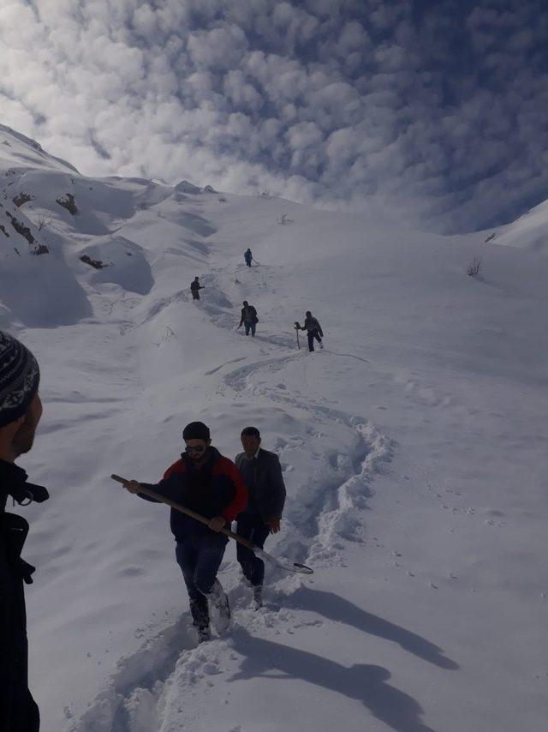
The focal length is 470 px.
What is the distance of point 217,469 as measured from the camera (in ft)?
14.1

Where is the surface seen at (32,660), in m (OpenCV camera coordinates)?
(-2.15, 2.62, 4.18)

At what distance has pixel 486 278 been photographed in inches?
931

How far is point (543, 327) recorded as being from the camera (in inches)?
742

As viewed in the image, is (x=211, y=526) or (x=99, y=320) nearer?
(x=211, y=526)

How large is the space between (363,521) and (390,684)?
112 inches

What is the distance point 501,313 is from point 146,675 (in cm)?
1980

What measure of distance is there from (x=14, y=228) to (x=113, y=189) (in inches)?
1277

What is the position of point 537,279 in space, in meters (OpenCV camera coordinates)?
(13.49, -4.45, 24.05)

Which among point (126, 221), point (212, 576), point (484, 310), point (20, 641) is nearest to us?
point (20, 641)

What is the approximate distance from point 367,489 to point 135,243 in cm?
3406

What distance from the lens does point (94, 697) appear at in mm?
3455

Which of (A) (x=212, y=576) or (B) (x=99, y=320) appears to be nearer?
(A) (x=212, y=576)

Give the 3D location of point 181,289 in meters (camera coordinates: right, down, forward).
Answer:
(-5.10, -4.24, 25.98)

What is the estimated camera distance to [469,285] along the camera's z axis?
22.7m

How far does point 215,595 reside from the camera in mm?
4188

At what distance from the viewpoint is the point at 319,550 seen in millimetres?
5648

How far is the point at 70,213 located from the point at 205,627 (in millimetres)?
43530

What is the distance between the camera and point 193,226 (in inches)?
1774

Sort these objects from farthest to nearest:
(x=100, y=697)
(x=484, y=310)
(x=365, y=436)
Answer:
(x=484, y=310)
(x=365, y=436)
(x=100, y=697)

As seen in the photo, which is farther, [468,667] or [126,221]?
[126,221]

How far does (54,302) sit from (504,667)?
2307cm

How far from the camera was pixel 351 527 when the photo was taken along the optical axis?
618cm
